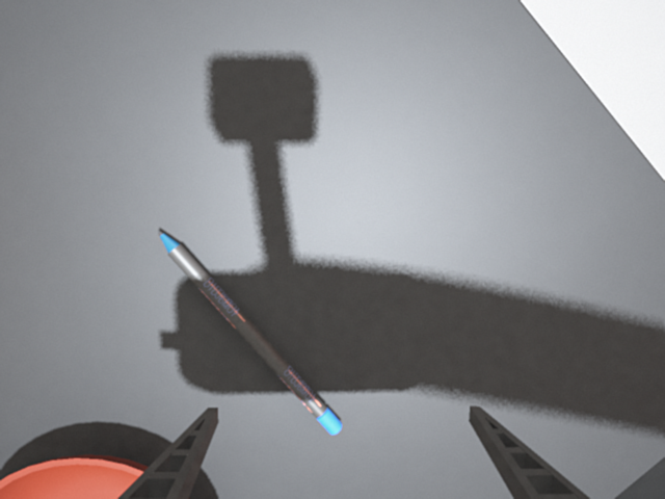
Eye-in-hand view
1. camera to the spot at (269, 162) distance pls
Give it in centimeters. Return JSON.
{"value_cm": 20.5}
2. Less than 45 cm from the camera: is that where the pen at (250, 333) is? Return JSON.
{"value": true}
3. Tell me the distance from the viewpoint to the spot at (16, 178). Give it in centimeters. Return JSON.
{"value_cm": 20.1}
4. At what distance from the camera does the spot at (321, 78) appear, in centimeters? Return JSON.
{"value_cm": 19.9}
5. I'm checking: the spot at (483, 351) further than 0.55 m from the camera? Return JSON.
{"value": false}
